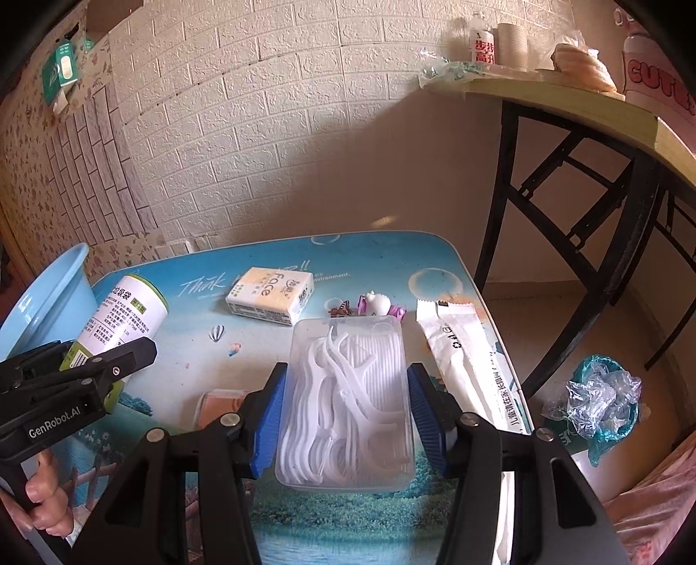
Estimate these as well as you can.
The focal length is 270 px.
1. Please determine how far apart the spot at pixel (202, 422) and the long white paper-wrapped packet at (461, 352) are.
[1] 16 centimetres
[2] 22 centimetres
1
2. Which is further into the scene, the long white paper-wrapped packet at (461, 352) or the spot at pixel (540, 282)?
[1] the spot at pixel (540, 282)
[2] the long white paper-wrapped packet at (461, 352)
1
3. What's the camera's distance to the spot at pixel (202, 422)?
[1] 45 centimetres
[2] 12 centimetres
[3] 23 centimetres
2
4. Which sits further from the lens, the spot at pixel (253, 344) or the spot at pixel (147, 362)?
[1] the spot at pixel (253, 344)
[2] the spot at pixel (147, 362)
1
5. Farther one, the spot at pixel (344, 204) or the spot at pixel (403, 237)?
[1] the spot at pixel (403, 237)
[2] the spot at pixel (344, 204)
2
